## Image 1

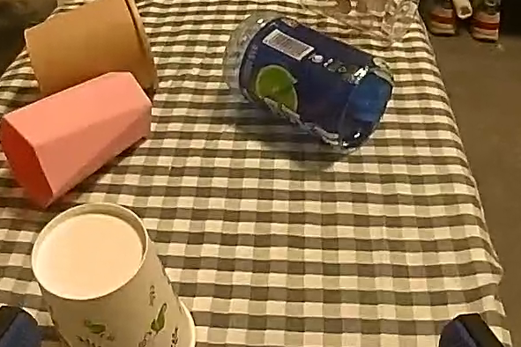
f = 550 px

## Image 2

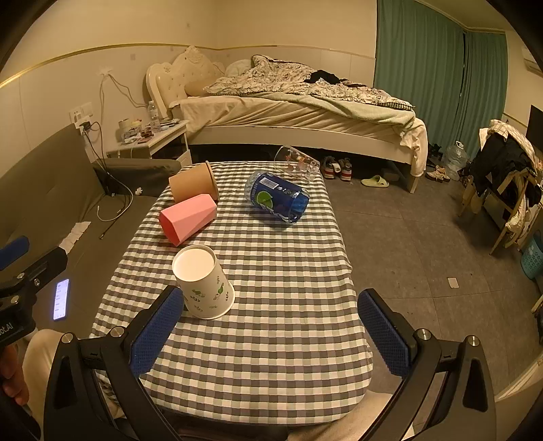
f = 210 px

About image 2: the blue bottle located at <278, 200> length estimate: 119 millimetres
